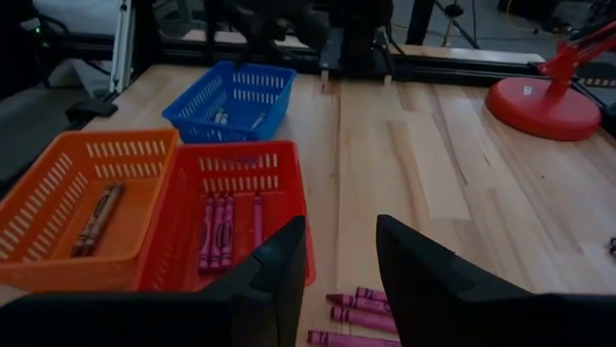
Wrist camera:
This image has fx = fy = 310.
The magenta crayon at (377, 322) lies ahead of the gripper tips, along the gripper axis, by 8.1 centimetres.
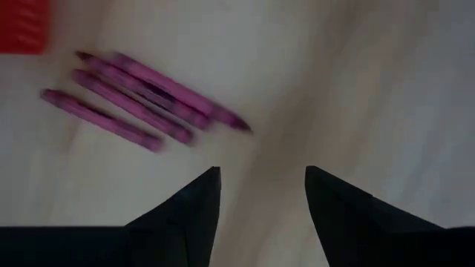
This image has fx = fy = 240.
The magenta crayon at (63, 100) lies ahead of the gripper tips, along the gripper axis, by 5.2 centimetres.
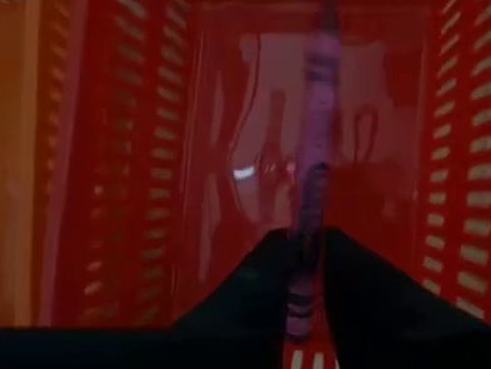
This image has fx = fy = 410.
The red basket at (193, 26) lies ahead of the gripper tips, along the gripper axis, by 6.2 centimetres.
